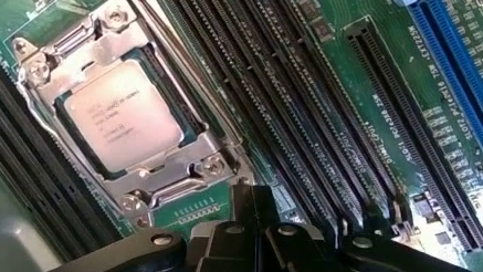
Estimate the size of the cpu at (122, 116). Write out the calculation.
Physical size ≈ 4.0 cm
Edge pixels: (95, 76), (150, 157)
Size in pixels = √((150 − 95)² + (157 − 76)²) = 98 px
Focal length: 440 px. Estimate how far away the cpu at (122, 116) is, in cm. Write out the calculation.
Distance = focal length × physical size / size in pixels = 440 × 4.0 / 98 = 18.0 cm
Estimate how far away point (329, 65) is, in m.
0.154
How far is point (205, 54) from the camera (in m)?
0.160
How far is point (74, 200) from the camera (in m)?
0.206
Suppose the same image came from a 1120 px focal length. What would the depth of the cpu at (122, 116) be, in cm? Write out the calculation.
Distance = focal length × physical size / size in pixels = 1120 × 4.0 / 98 = 45.7 cm
